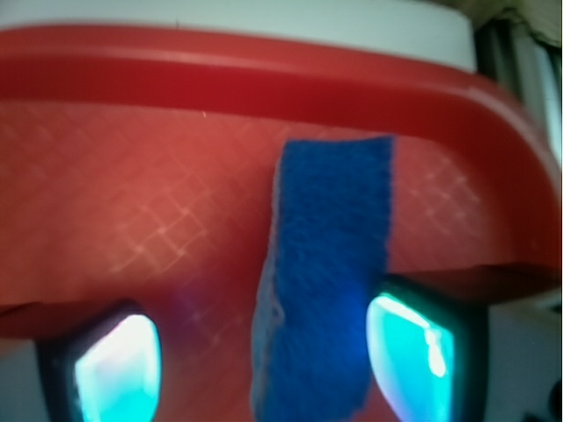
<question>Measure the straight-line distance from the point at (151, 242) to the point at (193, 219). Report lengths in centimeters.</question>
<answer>Roughly 1.7 centimeters.</answer>
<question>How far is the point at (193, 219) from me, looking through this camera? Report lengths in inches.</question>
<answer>Somewhere near 4.1 inches.</answer>
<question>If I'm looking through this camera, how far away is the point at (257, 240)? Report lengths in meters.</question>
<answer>0.106 meters, roughly.</answer>
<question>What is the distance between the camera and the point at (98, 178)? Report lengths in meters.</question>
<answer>0.101 meters.</answer>
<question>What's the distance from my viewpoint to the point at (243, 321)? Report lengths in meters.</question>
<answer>Depth: 0.103 meters.</answer>
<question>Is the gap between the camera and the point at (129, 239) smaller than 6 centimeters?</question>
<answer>no</answer>
